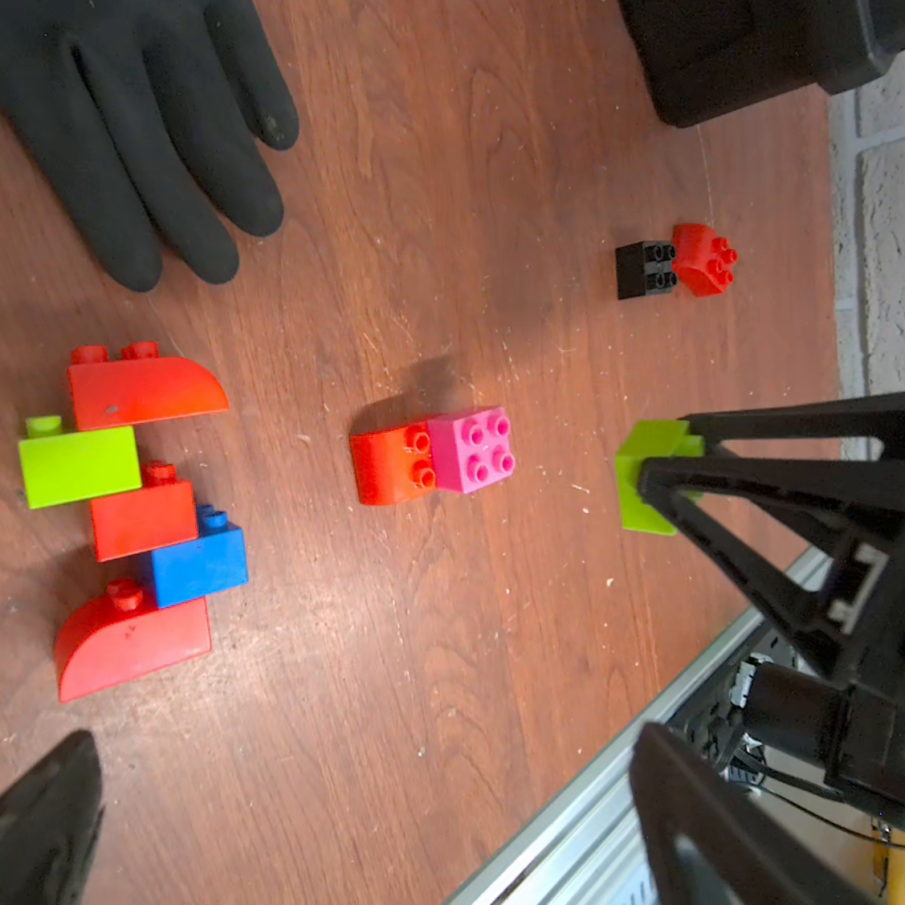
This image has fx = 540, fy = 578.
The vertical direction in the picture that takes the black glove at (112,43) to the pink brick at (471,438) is down.
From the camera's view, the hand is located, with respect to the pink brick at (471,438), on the left.
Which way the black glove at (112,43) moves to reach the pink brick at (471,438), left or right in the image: right.
